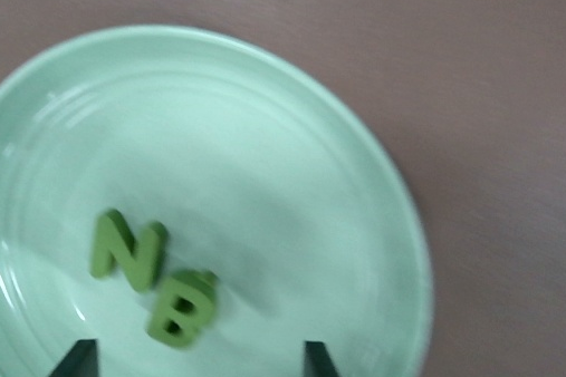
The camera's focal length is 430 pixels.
For the green plate seen at <184, 128> to be centred across the width of the image, it must move to the right.
The way the green plate seen at <184, 128> must go, vertically in the frame, to land at the small green letter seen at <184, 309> is down.
